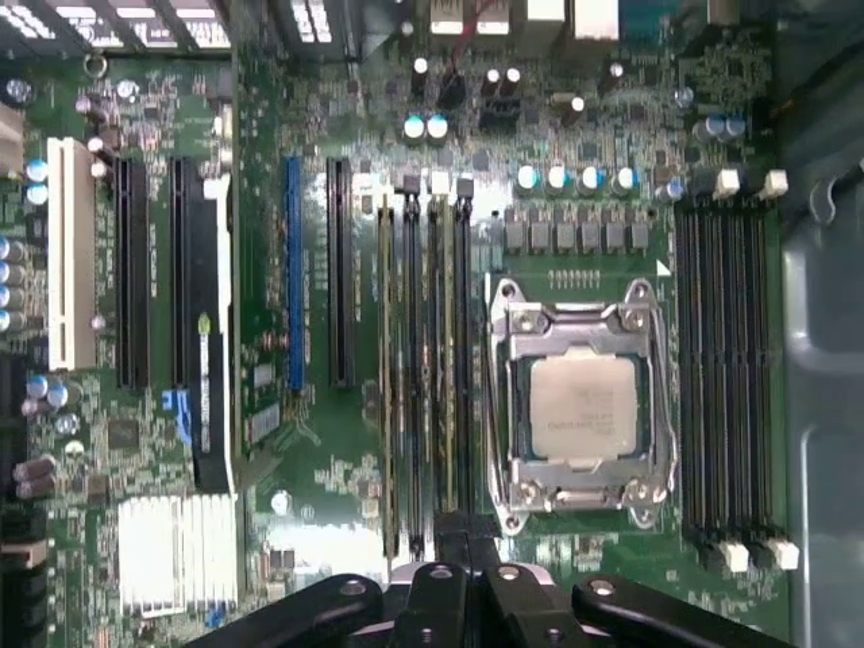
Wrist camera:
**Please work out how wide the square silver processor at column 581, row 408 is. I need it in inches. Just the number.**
1.7

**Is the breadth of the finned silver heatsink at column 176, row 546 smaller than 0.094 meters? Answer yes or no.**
yes

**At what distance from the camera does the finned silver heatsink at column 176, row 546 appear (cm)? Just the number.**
20.1

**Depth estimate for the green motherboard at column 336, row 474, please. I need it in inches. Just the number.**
8.4

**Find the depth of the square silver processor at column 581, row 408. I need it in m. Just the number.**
0.213

